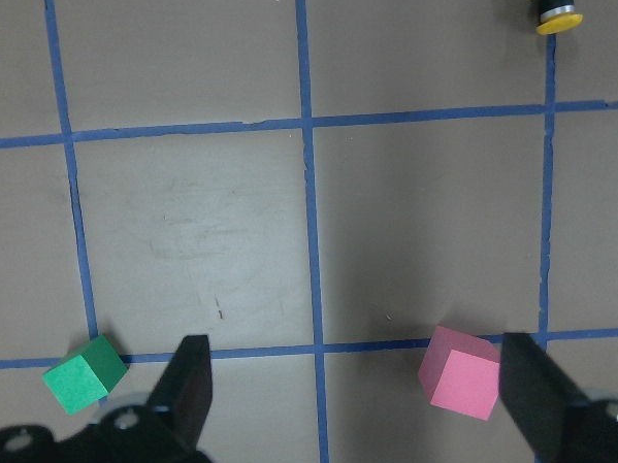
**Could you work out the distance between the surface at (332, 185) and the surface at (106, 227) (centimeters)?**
23.3

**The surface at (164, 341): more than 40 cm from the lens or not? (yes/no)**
yes

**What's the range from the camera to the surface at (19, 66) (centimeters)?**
46.8

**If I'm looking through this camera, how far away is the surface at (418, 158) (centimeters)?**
47.5

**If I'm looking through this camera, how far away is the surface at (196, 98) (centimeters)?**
46.9

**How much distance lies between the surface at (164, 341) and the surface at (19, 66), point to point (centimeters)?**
30.7

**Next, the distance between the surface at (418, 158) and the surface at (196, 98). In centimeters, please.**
22.5

